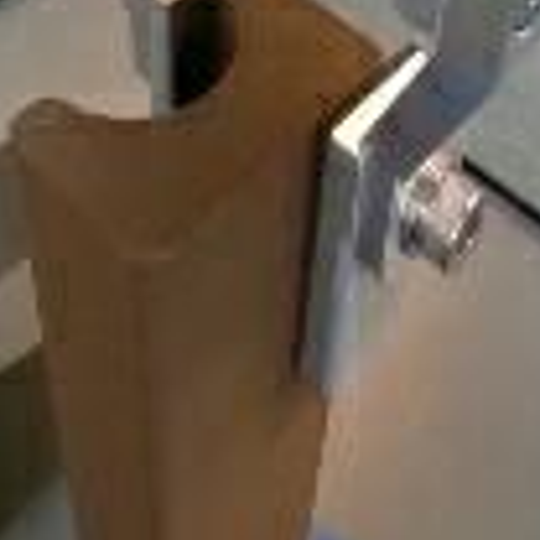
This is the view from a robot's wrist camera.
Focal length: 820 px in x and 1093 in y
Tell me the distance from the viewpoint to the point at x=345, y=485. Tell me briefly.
33.5 cm from the camera.
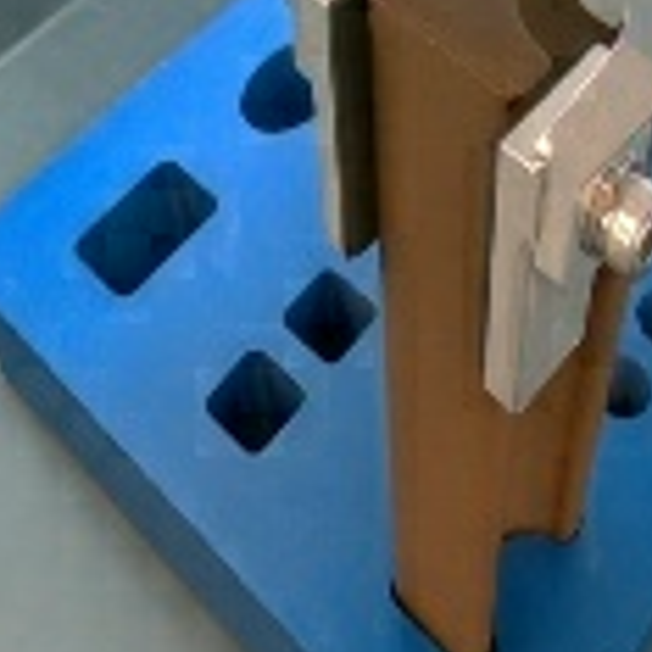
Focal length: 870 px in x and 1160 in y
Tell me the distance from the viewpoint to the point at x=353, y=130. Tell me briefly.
14.1 cm from the camera.
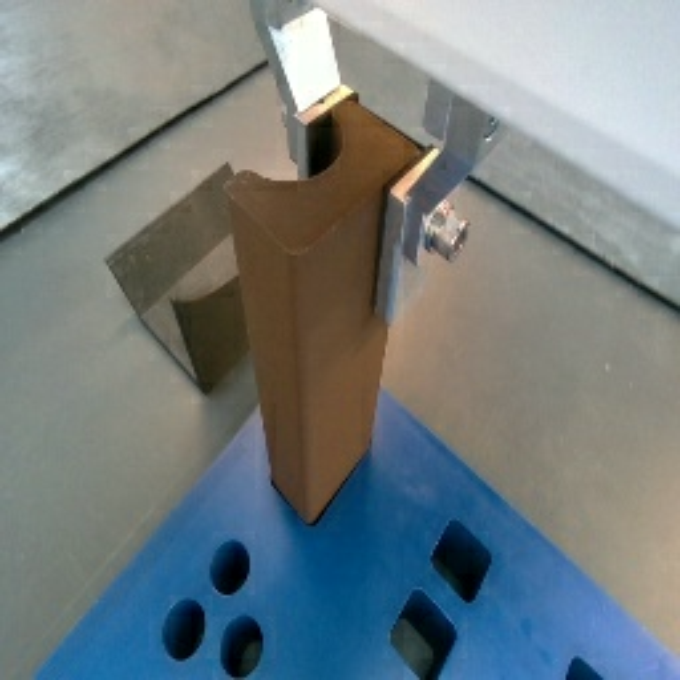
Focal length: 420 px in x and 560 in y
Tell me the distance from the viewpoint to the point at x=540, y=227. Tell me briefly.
38.2 cm from the camera.
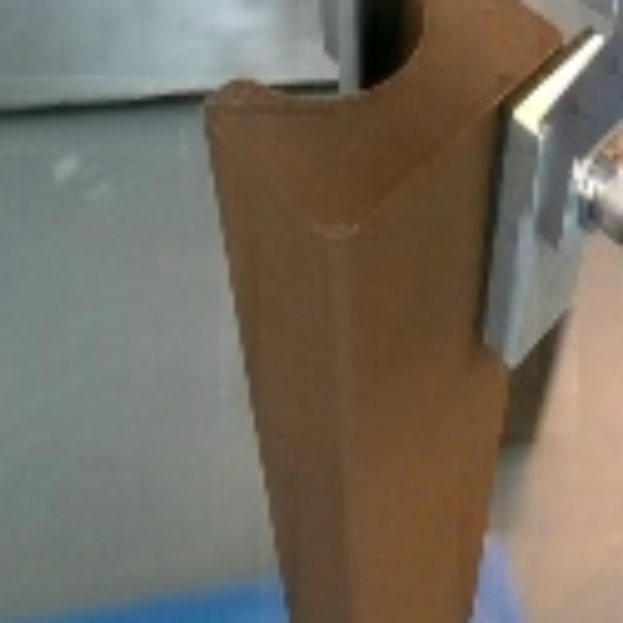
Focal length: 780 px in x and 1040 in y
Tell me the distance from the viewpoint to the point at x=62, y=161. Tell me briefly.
51.7 cm from the camera.
